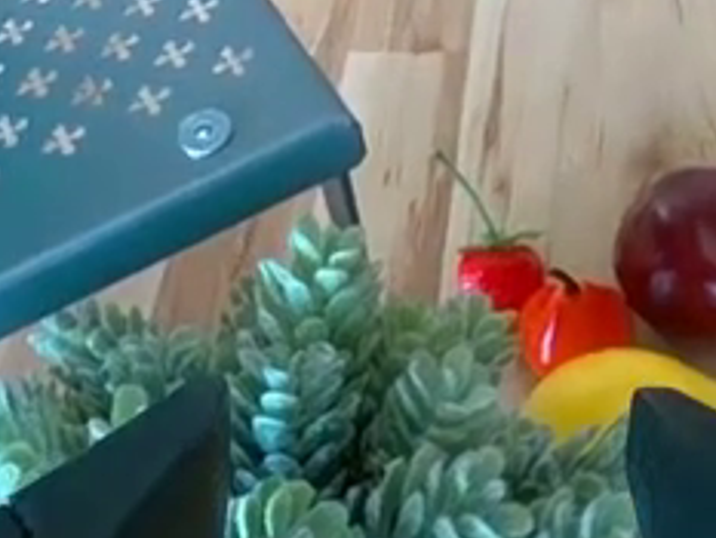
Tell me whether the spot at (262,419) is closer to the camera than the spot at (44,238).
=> Yes
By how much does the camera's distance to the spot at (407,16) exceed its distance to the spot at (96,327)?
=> 21.2cm
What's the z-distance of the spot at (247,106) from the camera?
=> 17.6cm
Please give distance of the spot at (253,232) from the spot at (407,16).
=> 11.3cm
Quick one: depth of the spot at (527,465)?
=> 15.2cm
